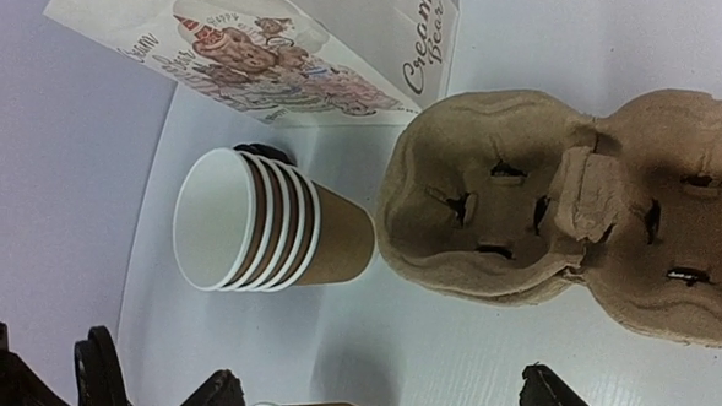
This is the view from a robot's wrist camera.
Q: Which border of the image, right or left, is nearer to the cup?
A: Left.
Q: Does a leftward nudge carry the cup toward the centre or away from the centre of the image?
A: Away from the centre.
